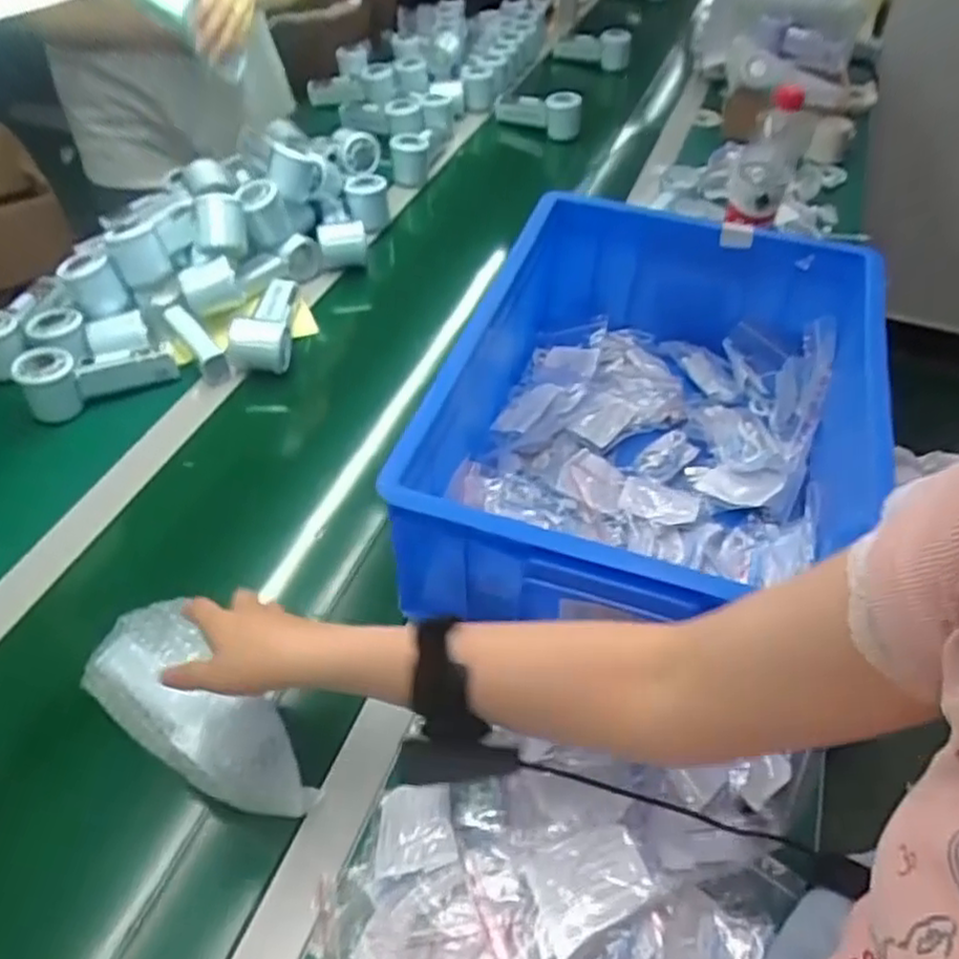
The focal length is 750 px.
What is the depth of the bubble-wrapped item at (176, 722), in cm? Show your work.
Edges: (117, 619), (303, 816)
Real span ~ 19.6 cm
Apparent span = sqrt((303 - 117)**2 + (816 - 619)**2) = 271 px
Distance from the camera = focal length * real span / apparent span = 750 * 19.6 / 271 = 54.2 cm
